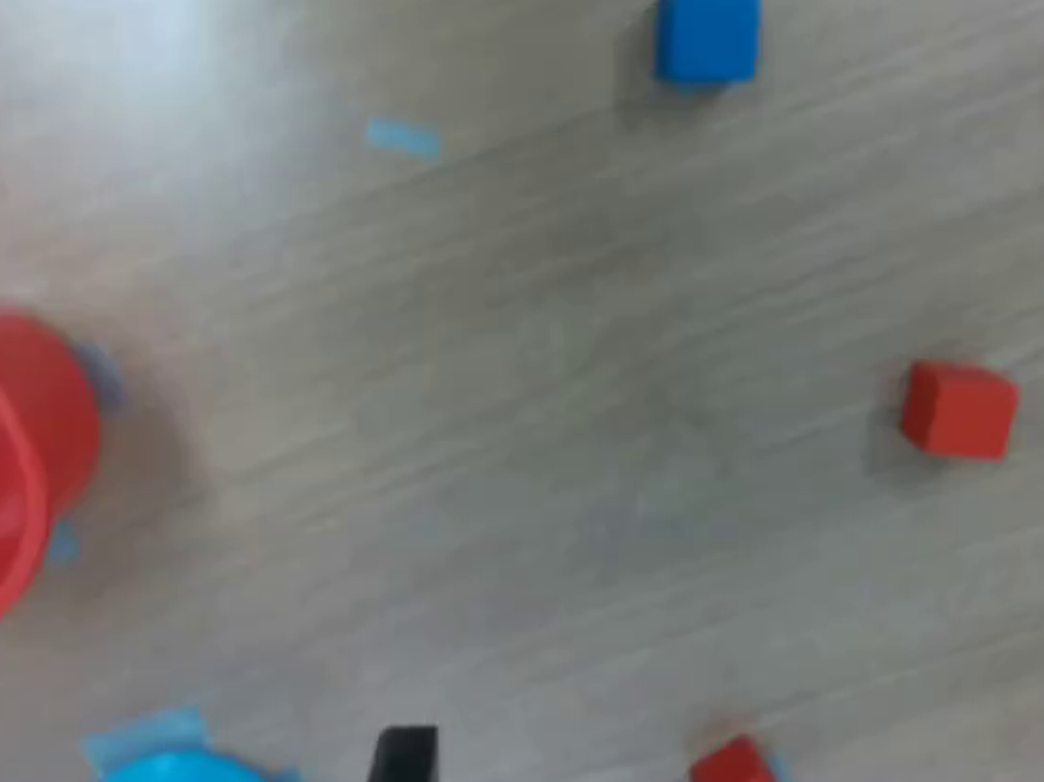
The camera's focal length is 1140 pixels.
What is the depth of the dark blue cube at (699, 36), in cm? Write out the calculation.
True span ≈ 3.1 cm
Endpoints: (656, 36), (760, 36)
Span in the image = 760 - 656 = 104 px
Distance = focal length · true span / span in the image = 1140 · 3.1 / 104 = 34.0 cm
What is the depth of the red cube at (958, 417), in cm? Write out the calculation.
True span ≈ 3.0 cm
Endpoints: (954, 456), (965, 366)
Span in the image = √((965 - 954)² + (456 - 366)²) = 91 px
Distance = focal length · true span / span in the image = 1140 · 3.0 / 91 = 37.6 cm
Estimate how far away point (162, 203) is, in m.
0.37
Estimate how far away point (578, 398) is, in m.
0.39
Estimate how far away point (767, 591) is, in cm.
41.0
